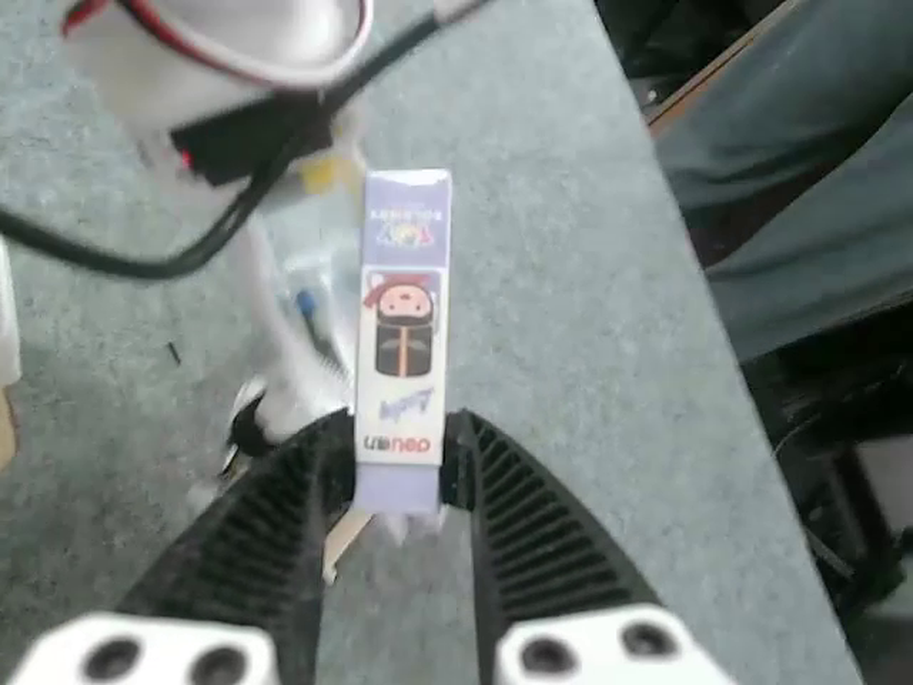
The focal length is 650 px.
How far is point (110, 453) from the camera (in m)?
0.307
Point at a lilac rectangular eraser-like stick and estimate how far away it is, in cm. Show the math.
Location: (401, 377)
Edge pixels: (396, 511), (409, 170)
Size in pixels = √((409 - 396)² + (511 - 170)²) = 341 px
Actual size ≈ 6.7 cm
Depth = focal length × actual size / size in pixels = 650 × 6.7 / 341 = 12.8 cm
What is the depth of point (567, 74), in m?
0.545
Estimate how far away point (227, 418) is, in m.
0.335
